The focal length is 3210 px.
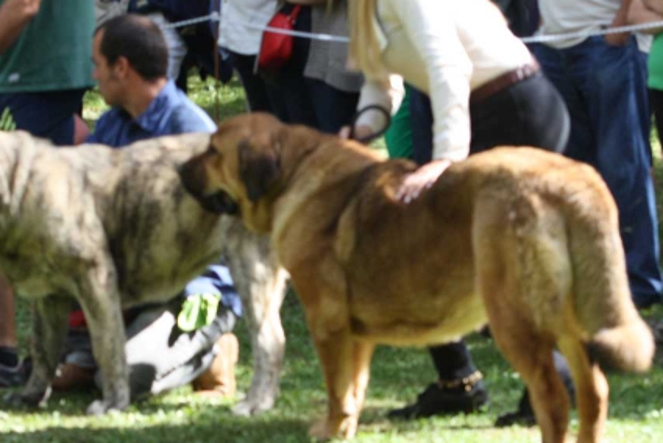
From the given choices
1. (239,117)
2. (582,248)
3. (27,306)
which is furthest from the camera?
(27,306)

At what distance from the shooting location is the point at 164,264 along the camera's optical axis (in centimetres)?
1388

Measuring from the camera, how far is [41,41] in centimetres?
1482

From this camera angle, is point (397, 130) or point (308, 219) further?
point (397, 130)

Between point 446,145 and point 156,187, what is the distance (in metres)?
3.11

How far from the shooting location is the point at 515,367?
10743mm

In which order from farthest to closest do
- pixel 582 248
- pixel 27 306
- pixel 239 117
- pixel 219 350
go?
pixel 27 306 > pixel 219 350 > pixel 239 117 > pixel 582 248

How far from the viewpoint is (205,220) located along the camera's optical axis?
13837 millimetres

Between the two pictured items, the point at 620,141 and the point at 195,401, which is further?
the point at 620,141

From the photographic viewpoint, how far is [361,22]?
1146cm

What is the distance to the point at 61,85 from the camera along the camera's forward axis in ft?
48.7

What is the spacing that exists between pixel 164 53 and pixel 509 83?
10.5 ft

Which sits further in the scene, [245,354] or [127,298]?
[245,354]

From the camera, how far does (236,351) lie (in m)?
15.2

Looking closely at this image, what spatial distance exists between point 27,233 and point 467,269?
295 cm

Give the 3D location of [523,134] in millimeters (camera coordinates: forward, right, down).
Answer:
(11801, 705, -318)

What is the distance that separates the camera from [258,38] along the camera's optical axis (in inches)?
767

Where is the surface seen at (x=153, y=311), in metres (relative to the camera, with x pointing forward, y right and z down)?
(14.84, -0.82, 0.41)

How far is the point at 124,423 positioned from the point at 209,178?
132 centimetres

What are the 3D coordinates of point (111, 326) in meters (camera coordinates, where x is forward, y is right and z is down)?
(13.54, -0.93, 0.44)

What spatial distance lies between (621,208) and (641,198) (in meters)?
0.12

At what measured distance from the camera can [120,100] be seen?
14744 mm

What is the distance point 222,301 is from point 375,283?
333 cm
